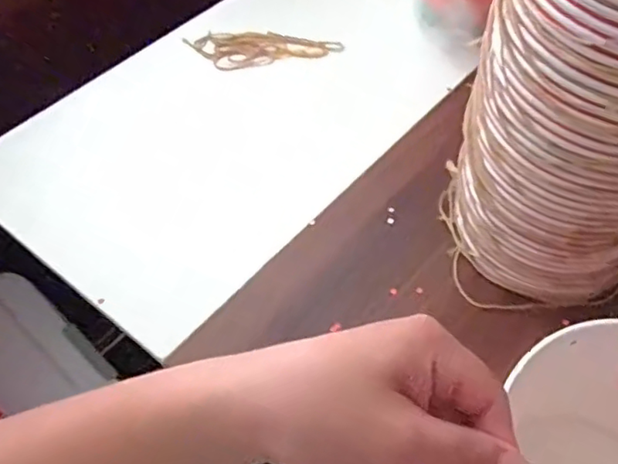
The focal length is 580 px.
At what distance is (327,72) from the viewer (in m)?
0.667

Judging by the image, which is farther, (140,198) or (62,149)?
(140,198)

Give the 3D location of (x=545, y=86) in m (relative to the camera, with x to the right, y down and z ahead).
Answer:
(0.137, -0.084, 0.318)

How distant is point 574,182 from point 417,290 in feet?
0.541

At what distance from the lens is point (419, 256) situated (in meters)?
0.495

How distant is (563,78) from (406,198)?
233 mm

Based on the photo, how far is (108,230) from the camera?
0.699 metres

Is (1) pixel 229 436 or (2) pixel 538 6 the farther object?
(2) pixel 538 6

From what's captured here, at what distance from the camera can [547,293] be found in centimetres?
44.6

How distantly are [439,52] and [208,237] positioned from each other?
34.8 centimetres

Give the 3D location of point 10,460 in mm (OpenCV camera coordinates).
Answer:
(-121, 96, 267)

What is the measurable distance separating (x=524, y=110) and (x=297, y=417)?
0.236 meters

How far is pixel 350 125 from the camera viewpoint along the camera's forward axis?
0.687 metres

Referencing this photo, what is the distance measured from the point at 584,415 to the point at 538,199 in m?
0.163

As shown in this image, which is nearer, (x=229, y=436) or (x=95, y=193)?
(x=229, y=436)

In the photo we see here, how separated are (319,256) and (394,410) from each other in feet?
0.957

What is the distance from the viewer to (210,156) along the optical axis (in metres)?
0.698

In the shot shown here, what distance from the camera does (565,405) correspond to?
40.1 cm

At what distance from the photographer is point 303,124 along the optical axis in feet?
2.256

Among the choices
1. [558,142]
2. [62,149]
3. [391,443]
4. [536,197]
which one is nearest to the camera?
[391,443]

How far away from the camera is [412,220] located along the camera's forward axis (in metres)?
0.516

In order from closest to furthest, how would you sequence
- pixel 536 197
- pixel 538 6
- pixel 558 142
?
pixel 538 6
pixel 558 142
pixel 536 197

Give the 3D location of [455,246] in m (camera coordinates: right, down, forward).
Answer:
(0.131, 0.013, 0.495)
